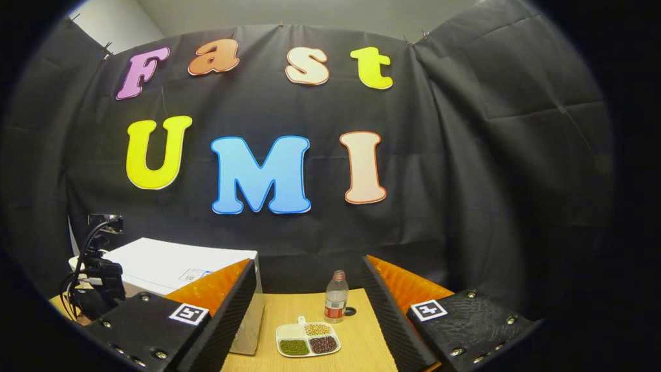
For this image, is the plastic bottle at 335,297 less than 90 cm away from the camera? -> yep
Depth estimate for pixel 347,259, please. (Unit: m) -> 0.750 m
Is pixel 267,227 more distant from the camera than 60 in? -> nope
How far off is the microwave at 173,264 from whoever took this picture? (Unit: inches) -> 14.5 in
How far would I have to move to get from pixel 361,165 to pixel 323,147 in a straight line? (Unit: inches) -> 6.5 in
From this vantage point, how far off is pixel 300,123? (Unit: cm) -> 71.9 cm
